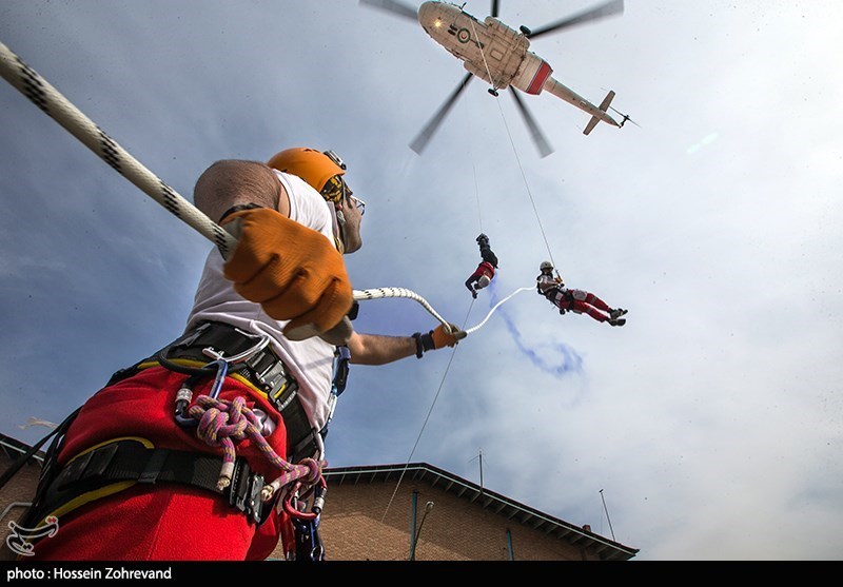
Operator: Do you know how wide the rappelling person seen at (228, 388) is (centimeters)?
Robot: Close to 38.9 centimetres.
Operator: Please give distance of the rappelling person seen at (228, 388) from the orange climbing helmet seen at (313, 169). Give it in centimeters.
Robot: ~77.6 centimetres
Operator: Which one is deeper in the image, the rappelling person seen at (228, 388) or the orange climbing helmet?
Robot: The orange climbing helmet is the farther one.
